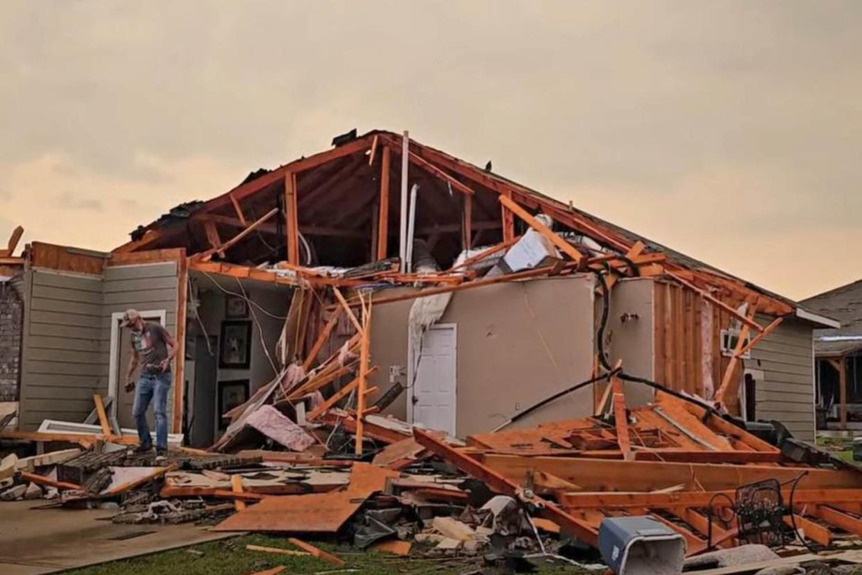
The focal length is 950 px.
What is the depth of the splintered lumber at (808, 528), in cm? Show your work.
Edges: (784, 519), (832, 540)
True size ~ 41.2 cm
Size in the image = sqrt((832 - 784)**2 + (540 - 519)**2) = 52 px
Distance = focal length * true size / size in the image = 950 * 41.2 / 52 = 752.7 cm
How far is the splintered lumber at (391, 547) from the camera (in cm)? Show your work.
Edges: (376, 545), (411, 551)
True size ~ 25.3 cm
Size in the image = sqrt((411 - 376)**2 + (551 - 545)**2) = 36 px
Distance = focal length * true size / size in the image = 950 * 25.3 / 36 = 667.6 cm
